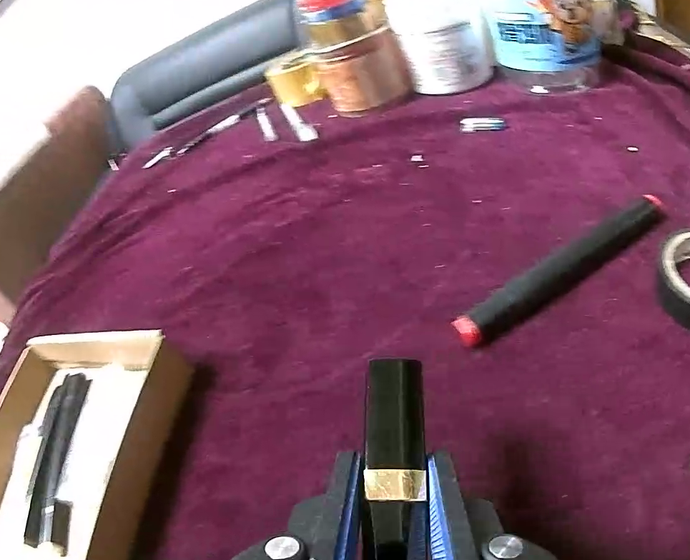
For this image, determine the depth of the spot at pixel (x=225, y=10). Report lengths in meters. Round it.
1.39 meters
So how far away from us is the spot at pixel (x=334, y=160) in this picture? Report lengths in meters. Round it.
0.37 meters
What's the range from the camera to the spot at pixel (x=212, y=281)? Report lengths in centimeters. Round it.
32 centimeters
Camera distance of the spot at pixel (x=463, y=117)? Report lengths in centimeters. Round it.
34 centimeters
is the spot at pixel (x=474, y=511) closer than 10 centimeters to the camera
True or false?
True
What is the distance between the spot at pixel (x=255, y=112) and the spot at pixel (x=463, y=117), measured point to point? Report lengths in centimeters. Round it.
31 centimeters
